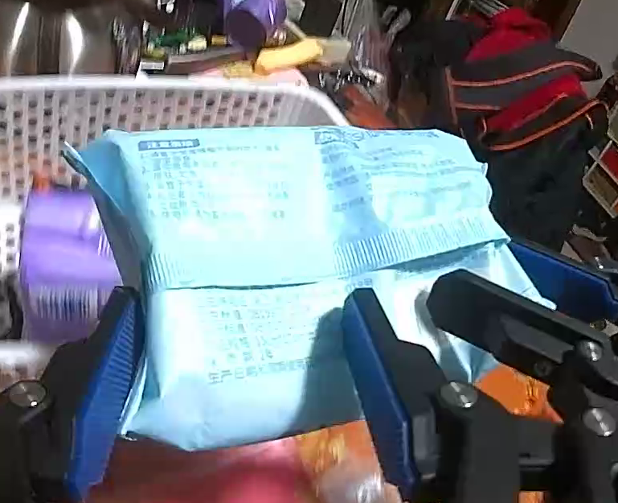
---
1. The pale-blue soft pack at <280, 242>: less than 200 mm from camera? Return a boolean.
True
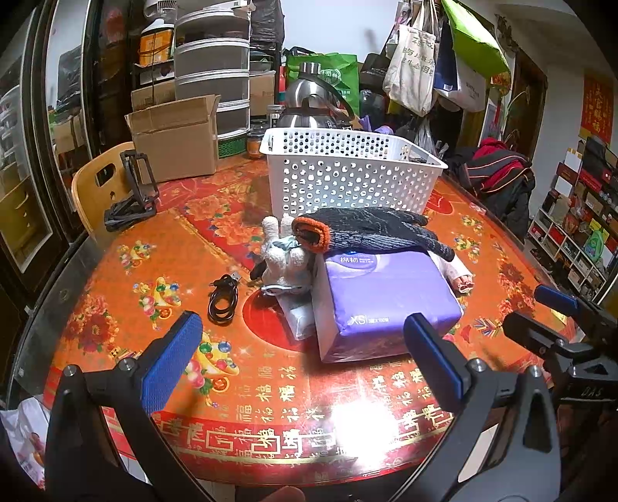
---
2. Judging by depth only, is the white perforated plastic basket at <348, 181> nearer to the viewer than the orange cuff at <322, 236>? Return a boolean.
False
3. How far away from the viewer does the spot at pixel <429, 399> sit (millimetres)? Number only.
170
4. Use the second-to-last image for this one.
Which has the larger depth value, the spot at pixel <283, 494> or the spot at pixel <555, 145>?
spot at pixel <555, 145>
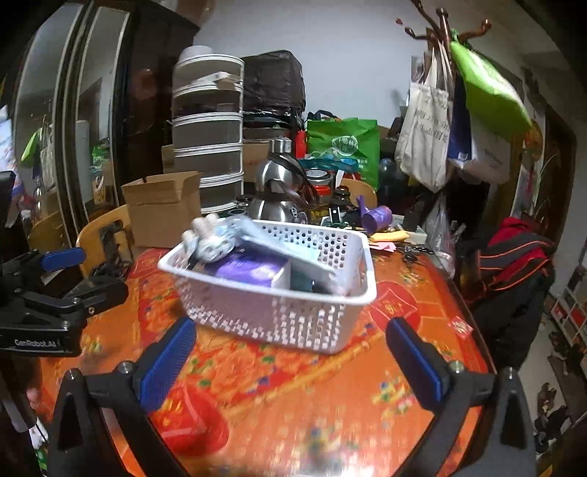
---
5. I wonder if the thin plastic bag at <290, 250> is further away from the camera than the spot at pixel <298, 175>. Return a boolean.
False
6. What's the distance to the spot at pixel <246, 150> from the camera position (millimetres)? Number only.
981
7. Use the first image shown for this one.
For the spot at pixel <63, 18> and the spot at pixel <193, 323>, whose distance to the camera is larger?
spot at pixel <63, 18>
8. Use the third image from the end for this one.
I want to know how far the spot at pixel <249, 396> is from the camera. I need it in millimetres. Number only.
115
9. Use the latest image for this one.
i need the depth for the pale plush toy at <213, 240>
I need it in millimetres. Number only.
296
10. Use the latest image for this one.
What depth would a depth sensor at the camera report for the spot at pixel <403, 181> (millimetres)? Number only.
1035
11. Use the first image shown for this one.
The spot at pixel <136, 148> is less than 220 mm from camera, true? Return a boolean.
True
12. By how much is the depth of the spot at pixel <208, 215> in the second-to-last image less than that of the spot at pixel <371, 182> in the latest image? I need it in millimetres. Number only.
653
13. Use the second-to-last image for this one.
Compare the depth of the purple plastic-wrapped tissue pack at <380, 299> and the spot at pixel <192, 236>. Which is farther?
spot at pixel <192, 236>
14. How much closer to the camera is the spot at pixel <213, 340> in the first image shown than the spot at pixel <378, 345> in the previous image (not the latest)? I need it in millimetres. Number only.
60
